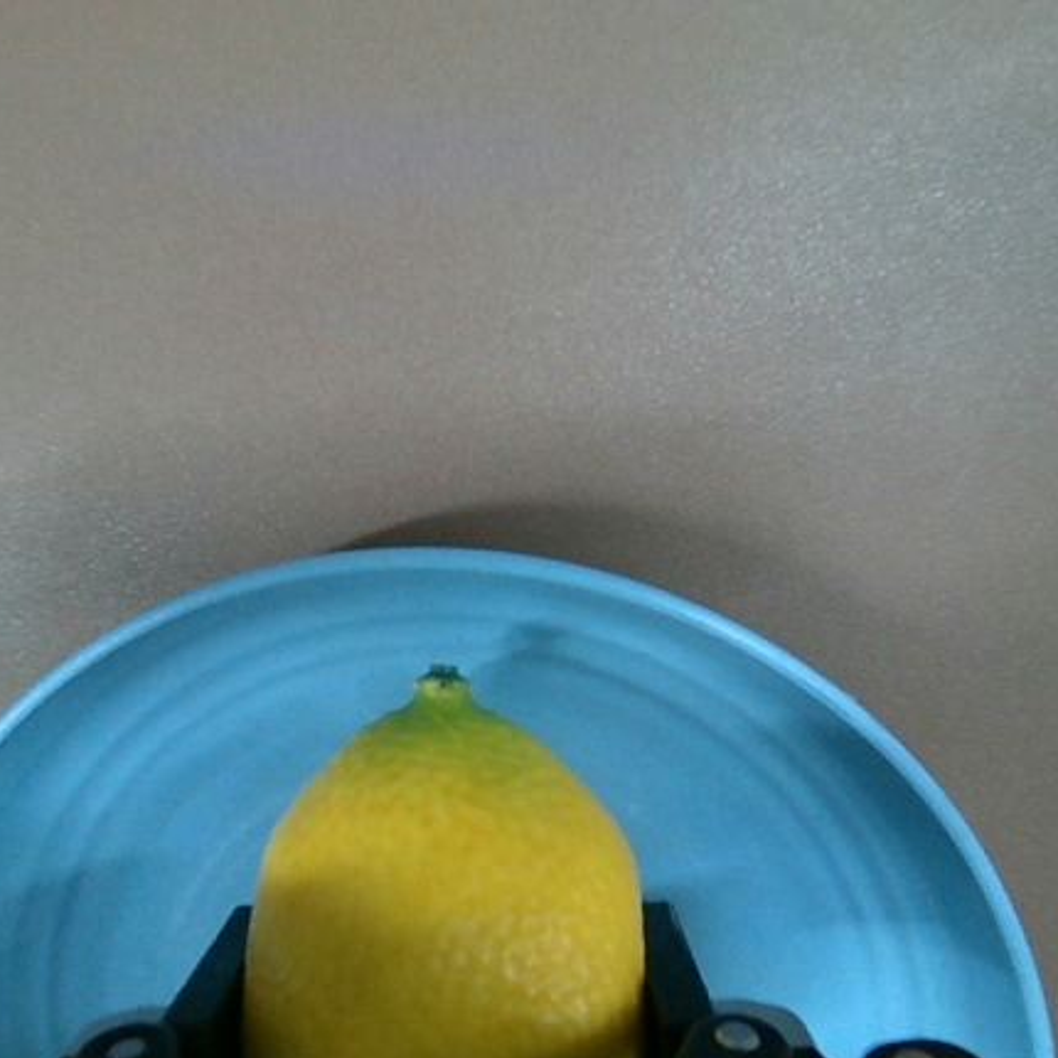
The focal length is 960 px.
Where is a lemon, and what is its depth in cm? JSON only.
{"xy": [444, 965], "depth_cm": 11.2}
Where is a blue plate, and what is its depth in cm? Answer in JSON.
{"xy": [82, 859], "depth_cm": 16.4}
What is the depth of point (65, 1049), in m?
0.170
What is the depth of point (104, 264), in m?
0.159
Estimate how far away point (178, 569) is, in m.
0.167
